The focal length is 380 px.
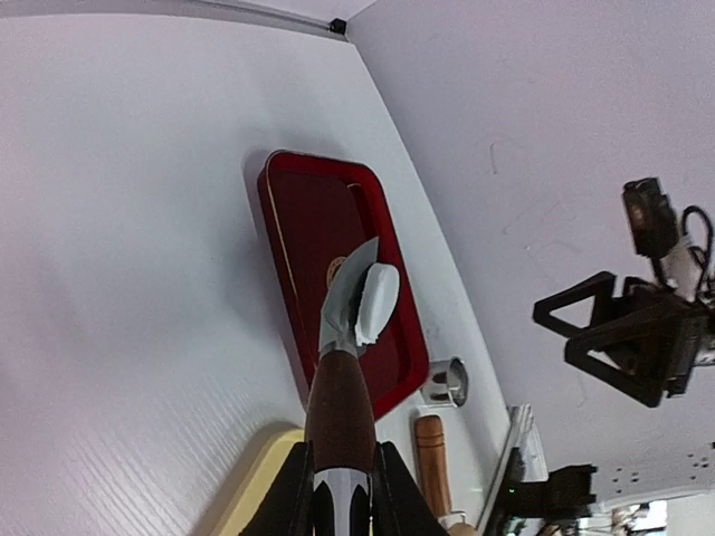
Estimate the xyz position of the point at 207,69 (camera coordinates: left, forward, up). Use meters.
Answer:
(0.122, 0.285, 0.165)

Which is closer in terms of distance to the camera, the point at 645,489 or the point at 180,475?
the point at 180,475

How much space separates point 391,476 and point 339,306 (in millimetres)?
151

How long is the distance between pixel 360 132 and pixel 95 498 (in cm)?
44.7

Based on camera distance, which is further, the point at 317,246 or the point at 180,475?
the point at 317,246

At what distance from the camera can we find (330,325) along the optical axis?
215 millimetres

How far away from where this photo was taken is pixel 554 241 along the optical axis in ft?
1.668

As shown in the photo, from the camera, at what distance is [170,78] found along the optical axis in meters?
0.254

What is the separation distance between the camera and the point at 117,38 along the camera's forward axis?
0.721 feet

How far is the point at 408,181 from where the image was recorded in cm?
52.2

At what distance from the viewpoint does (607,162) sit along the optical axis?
0.428 meters

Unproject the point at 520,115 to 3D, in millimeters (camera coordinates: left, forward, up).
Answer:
(-241, 471, 204)

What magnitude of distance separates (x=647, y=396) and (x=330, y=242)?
0.945ft

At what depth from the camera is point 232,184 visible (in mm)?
280

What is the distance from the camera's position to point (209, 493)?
0.641 feet

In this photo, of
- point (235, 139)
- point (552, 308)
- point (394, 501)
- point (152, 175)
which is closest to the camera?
point (394, 501)

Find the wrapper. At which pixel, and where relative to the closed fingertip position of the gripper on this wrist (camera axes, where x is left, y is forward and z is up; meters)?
(378, 304), offset (-0.019, 0.154, 0.023)

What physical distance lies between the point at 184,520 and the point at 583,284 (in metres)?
0.332
